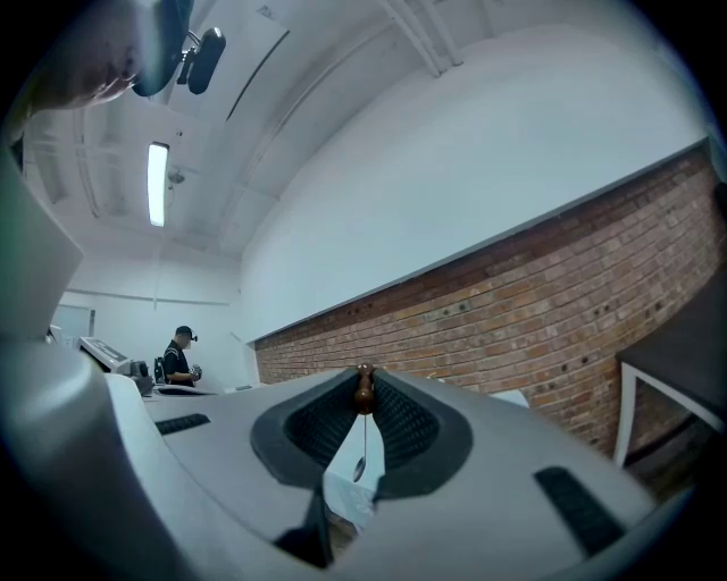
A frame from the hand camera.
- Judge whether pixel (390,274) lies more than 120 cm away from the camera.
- no
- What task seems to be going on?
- The gripper seems to be holding a small object with a brown, rounded end, perhaps to move it somewhere.
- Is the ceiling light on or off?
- on
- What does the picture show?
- A wide-angle view from a gripper holding a small brown object, in a white room with a brick lower wall and a person in a dark cap in the background.
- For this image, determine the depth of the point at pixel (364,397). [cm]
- 8.7 cm
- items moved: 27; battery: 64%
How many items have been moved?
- 27 items have been moved.
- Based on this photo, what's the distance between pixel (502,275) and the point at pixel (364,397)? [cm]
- 84.5 cm
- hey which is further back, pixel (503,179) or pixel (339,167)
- pixel (339,167)
